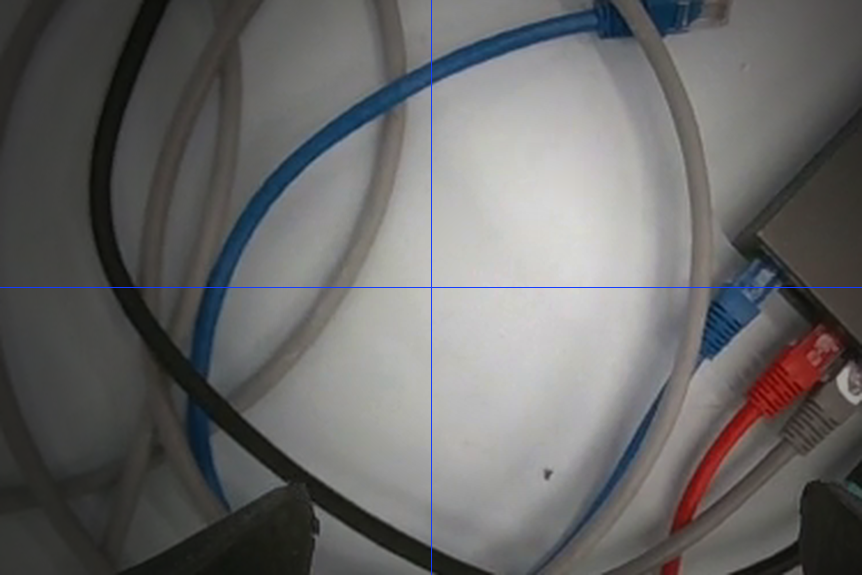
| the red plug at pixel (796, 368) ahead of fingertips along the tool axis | 0.101 meters |
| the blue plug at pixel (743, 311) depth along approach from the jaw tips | 0.112 meters |
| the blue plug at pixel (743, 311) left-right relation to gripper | right |
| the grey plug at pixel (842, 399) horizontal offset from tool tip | right by 0.089 meters |
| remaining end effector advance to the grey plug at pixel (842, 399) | 0.095 meters |
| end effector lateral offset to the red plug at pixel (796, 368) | right by 0.074 meters |
